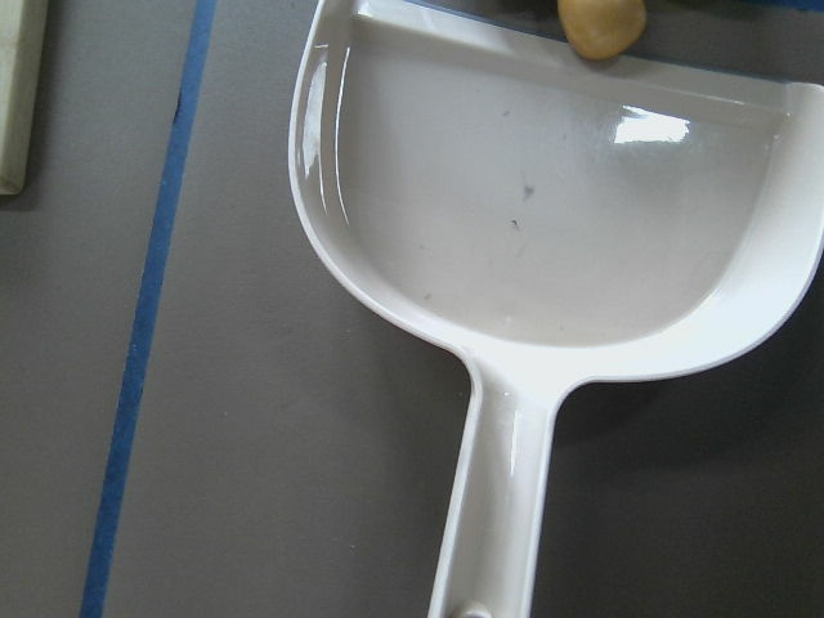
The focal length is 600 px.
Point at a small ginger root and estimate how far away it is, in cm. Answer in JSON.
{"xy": [599, 26], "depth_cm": 27.3}
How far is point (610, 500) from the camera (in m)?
0.26
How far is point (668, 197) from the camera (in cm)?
28.2
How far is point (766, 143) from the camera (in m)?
0.29
